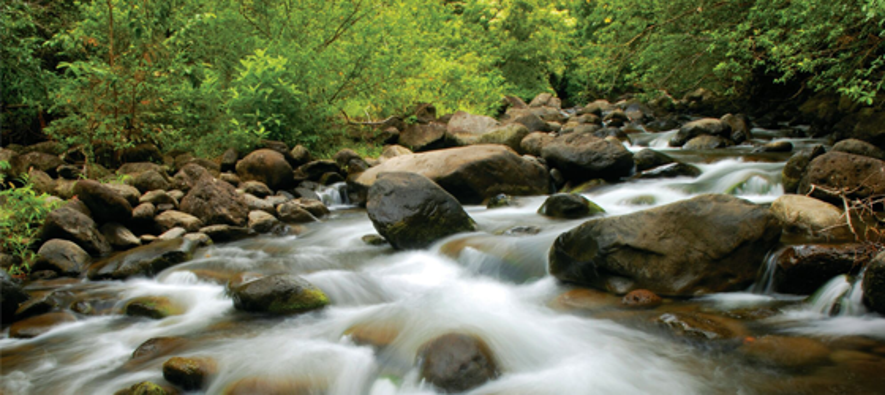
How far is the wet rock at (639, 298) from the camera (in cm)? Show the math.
Edge pixels: (621, 299), (662, 299)
True size ~ 35.5 cm
Size in pixels = 662 - 621 = 41 px
Focal length ~ 510 px
Distance from the camera = focal length * true size / size in pixels = 510 * 35.5 / 41 = 441.6 cm
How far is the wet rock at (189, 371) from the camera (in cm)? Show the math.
Edge pixels: (162, 371), (216, 371)
True size ~ 37.0 cm
Size in pixels = 216 - 162 = 54 px
Distance from the camera = focal length * true size / size in pixels = 510 * 37.0 / 54 = 349.4 cm
